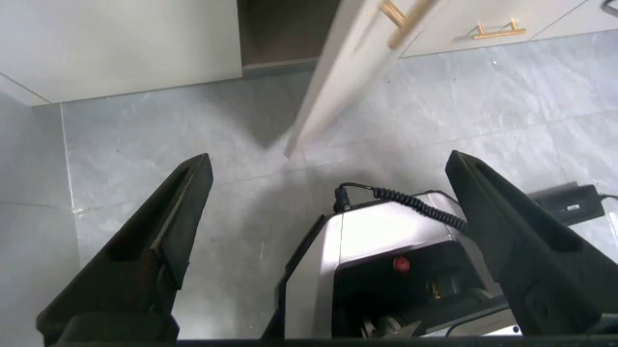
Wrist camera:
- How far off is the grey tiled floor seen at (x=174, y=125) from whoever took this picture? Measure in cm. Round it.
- approximately 78cm
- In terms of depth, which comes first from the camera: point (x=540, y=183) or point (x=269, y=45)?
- point (x=269, y=45)
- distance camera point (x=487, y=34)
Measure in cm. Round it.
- approximately 78cm
